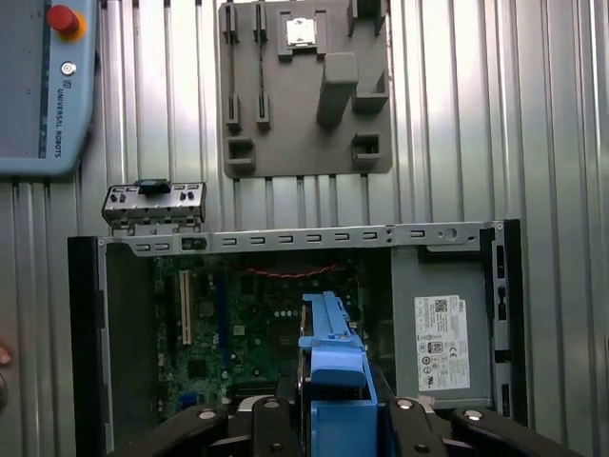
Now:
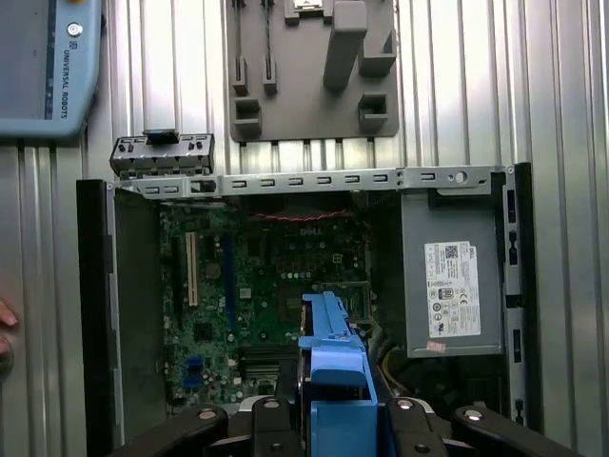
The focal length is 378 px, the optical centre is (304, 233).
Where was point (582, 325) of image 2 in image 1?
[575, 360]
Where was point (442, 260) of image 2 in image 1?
[432, 314]
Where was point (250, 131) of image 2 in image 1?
[243, 170]
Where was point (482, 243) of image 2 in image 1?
[472, 297]
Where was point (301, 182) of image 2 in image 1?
[291, 239]
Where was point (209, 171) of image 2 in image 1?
[201, 220]
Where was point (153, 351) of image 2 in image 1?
[147, 392]
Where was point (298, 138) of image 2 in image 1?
[291, 175]
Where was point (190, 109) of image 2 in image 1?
[184, 141]
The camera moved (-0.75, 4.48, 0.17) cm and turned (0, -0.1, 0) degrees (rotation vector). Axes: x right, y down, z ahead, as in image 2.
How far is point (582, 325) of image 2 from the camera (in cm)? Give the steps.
In image 1: (575, 360)
Lens distortion: small
With the camera's turn undone = (575, 360) rotated by (0, 0.1, 0) degrees = (576, 360)
Shift in y = 360 - 325 = 35 px
Pixels from centre = 360 - 233 = 127 px
Depth = (focal length · move down - pixels from centre · move ahead) / shift = (378 · 4.48 - 127 · 0.17) / 35 = (1693.44 - 21.59) / 35 = 1671.85 / 35 = 47.8 cm
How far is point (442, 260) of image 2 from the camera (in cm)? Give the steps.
In image 1: (432, 314)
Lens distortion: small
With the camera's turn undone = (432, 314) rotated by (0, 0.1, 0) degrees = (433, 314)
Shift in y = 314 - 260 = 54 px
Pixels from centre = 314 - 233 = 81 px
Depth = (focal length · move down - pixels from centre · move ahead) / shift = (378 · 4.48 - 81 · 0.17) / 54 = (1693.44 - 13.77) / 54 = 1679.67 / 54 = 31.1 cm
